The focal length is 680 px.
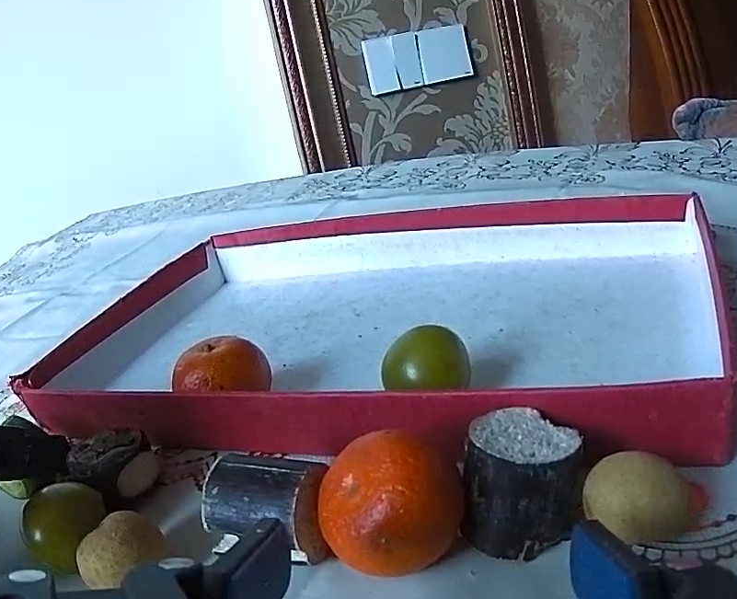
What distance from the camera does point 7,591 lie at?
0.075m

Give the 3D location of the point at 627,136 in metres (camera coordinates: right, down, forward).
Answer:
(0.505, -0.331, 1.266)

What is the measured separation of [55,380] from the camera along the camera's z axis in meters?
0.339

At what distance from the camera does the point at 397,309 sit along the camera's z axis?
1.205 feet

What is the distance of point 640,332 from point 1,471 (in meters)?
0.268

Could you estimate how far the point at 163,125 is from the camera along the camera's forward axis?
3.328ft

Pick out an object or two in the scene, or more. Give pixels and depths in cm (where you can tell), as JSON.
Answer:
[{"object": "green fruit", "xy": [58, 522], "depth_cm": 21.8}, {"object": "red tray", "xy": [357, 417]}, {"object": "yellow fruit", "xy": [634, 495], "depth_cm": 17.2}]

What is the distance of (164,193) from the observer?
1049mm

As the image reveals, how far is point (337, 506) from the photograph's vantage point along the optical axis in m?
0.186

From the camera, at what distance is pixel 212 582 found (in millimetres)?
90

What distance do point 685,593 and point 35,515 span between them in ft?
0.726

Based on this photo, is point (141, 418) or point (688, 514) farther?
point (141, 418)

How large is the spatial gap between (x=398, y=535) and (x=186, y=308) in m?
0.293

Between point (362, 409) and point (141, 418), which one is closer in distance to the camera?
point (362, 409)

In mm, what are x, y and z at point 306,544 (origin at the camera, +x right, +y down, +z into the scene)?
(-20, 73, 198)

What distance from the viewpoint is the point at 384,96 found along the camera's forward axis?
1055 millimetres

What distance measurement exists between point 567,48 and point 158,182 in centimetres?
75.7

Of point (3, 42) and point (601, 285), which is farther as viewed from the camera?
point (3, 42)
